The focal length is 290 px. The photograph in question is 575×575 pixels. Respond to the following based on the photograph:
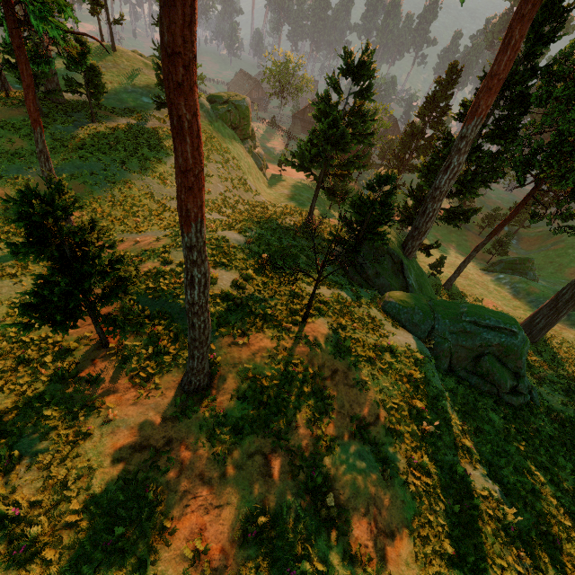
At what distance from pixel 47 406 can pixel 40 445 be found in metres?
1.33

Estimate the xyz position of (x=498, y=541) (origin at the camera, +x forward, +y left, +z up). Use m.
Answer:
(8.23, -6.03, -7.27)

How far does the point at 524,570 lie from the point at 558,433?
10130 millimetres

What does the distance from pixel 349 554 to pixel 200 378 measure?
5742 mm

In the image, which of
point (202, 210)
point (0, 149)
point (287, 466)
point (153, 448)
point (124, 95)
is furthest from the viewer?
point (124, 95)

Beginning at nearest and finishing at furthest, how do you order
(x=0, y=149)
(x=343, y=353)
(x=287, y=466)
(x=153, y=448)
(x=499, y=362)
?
(x=153, y=448) → (x=287, y=466) → (x=343, y=353) → (x=499, y=362) → (x=0, y=149)

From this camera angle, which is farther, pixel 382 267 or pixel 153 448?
pixel 382 267

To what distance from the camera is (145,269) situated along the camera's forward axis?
1328cm

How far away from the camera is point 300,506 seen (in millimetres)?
7301

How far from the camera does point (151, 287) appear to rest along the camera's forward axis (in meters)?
12.2

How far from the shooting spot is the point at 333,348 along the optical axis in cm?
1195

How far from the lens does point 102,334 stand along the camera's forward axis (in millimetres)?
10086

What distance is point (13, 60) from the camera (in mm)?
40188

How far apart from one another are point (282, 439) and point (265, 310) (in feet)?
16.9

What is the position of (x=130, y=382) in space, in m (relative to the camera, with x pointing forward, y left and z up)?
(9.37, 5.11, -3.09)

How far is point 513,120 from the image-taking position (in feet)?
75.7

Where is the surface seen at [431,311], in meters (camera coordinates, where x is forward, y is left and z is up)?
(17.42, -8.74, -1.44)

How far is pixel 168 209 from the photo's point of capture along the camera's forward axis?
22297 millimetres

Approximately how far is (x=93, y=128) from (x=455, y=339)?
3189 centimetres

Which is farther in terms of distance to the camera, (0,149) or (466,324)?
(0,149)

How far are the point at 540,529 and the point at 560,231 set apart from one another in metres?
27.0

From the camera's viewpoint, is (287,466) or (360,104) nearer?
(287,466)

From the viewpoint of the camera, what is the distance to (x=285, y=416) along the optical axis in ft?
30.3
